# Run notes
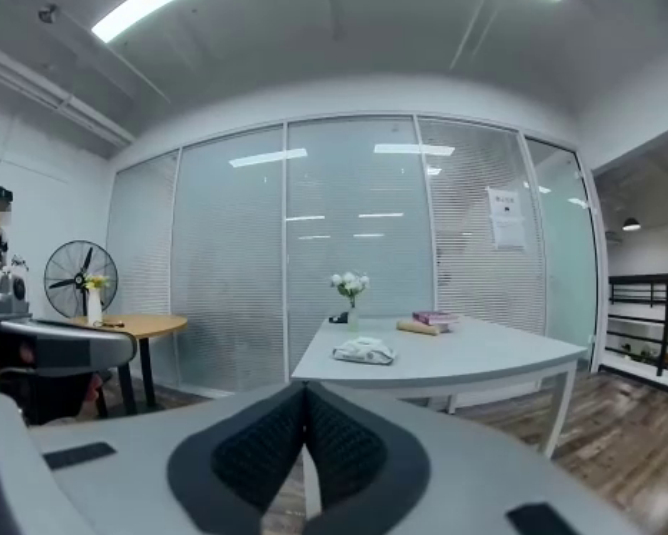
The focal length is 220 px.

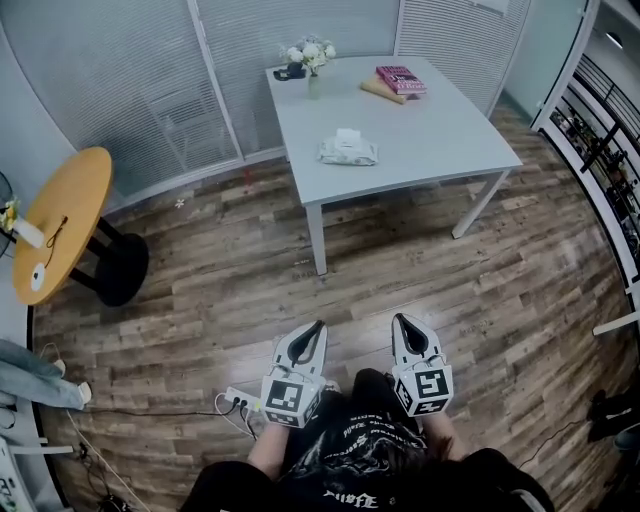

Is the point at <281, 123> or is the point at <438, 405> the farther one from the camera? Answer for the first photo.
The point at <281, 123>

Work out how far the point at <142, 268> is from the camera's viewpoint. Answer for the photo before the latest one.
1.7 metres

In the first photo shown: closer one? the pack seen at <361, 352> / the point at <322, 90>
The pack seen at <361, 352>

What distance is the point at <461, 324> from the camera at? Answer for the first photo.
1.2 metres

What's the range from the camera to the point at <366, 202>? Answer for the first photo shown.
1.6 metres

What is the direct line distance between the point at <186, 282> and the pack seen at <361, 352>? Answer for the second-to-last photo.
1.7 metres

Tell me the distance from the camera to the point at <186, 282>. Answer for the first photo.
1.7 metres

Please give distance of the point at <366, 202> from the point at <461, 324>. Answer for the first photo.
1.1 metres

